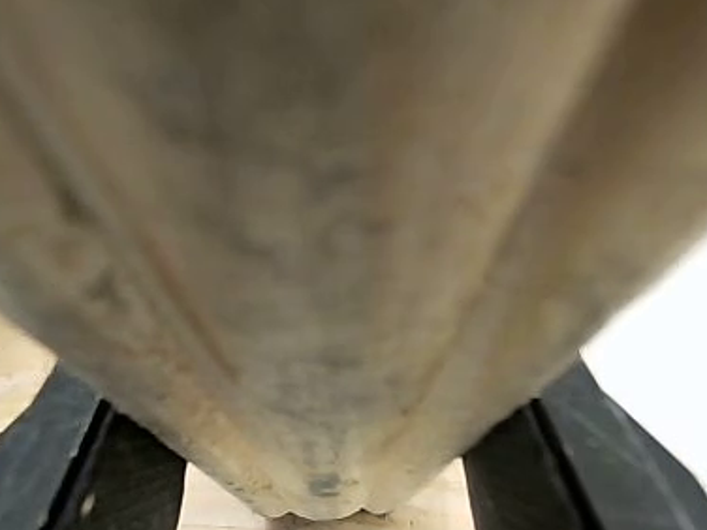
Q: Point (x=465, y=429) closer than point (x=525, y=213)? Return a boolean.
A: false
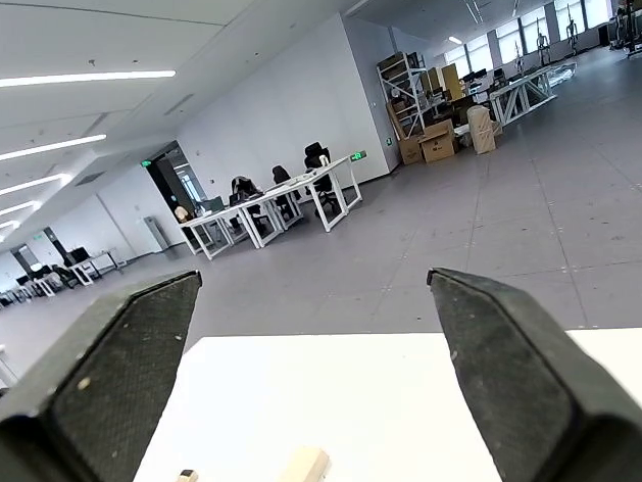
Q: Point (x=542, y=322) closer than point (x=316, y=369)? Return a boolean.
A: true
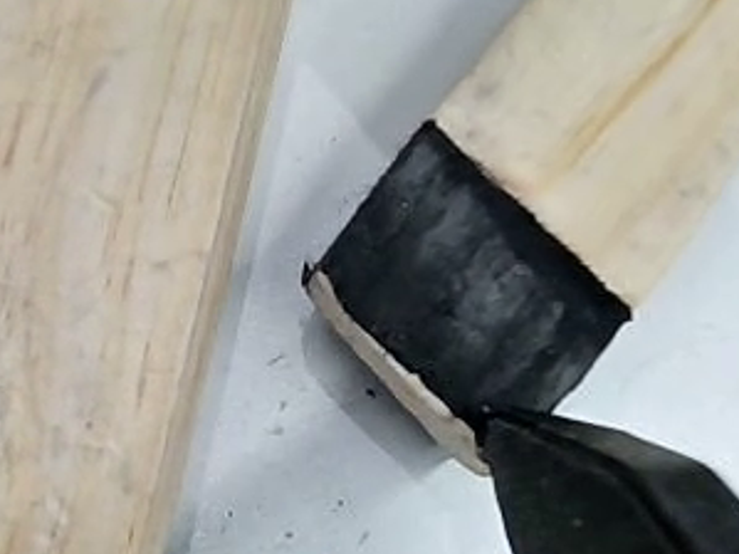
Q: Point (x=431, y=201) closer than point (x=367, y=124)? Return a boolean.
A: true
